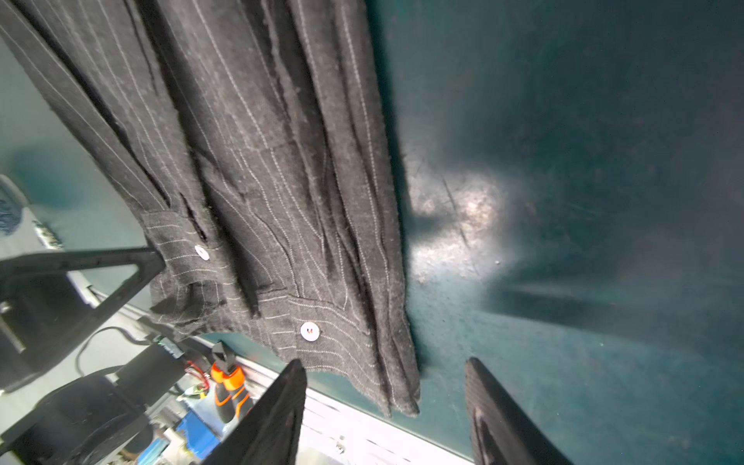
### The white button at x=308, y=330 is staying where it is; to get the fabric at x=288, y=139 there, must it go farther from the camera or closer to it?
Farther.

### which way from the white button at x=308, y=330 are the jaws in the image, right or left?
Right.

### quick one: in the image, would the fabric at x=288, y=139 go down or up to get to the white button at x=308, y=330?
Down.

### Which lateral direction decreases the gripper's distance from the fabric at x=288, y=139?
Left.

